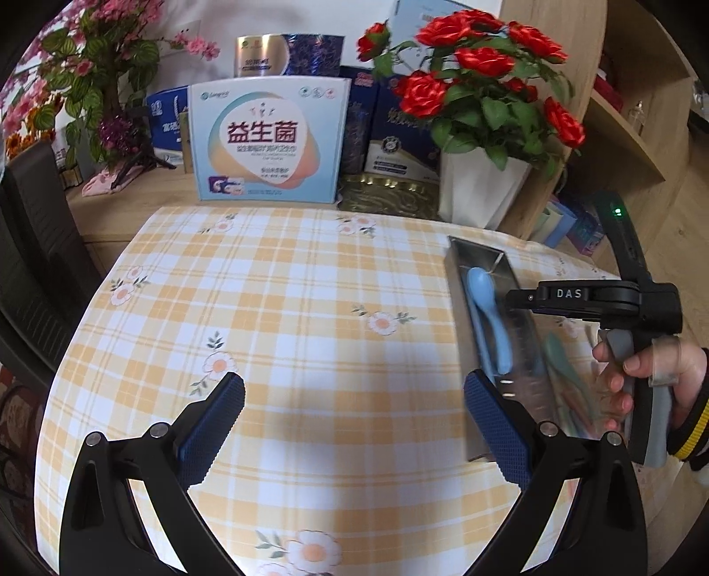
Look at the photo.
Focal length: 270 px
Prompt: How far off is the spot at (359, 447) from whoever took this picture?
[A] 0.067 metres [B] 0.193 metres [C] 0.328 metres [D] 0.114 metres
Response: [B] 0.193 metres

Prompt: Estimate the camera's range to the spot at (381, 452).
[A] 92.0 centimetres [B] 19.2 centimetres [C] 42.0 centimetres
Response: [B] 19.2 centimetres

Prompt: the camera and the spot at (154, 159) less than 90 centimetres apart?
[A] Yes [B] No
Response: [A] Yes

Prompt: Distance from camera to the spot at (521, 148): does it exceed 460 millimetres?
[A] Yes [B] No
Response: [B] No

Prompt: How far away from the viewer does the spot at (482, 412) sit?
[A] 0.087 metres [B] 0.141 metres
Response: [A] 0.087 metres

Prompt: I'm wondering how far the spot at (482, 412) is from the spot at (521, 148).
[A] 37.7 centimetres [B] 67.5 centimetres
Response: [A] 37.7 centimetres

